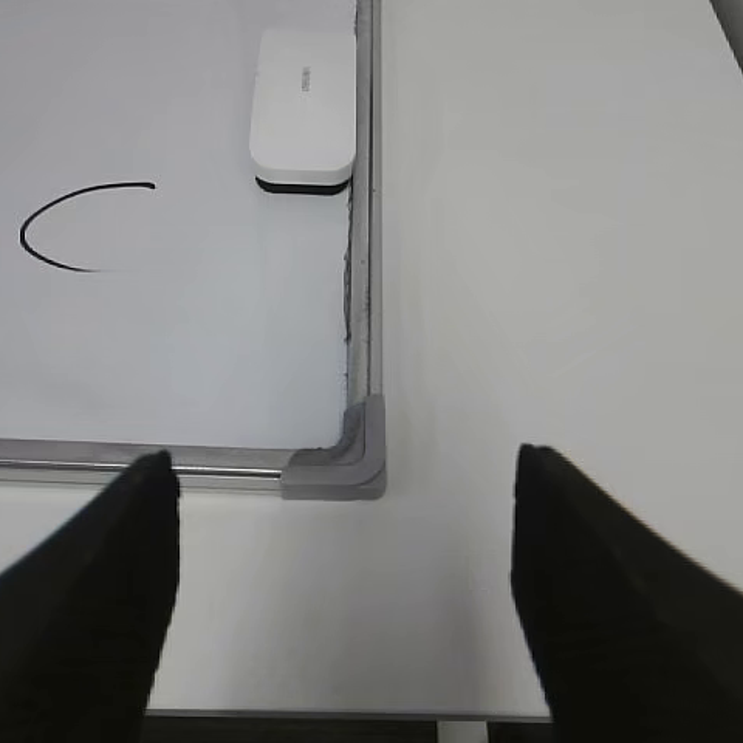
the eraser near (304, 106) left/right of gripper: Left
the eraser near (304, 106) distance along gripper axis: 37 centimeters
